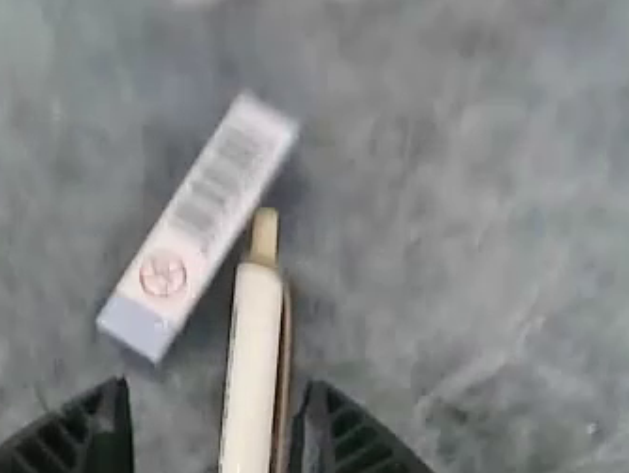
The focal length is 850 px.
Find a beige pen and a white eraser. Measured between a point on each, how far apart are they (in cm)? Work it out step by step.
Beige pen: pixel (241, 419), depth ≈ 17.2 cm
White eraser: pixel (198, 228), depth ≈ 18.0 cm
Difference across the image ≈ 4.0 cm
Depth difference = 18.0 - 17.2 = 0.8 cm
Straight-line distance = sqrt(difference across the image^2 + depth difference^2) = sqrt(4.0^2 + 0.8^2) = 4.1 cm
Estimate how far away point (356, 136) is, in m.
0.200
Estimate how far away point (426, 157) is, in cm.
19.9
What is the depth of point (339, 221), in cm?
19.6
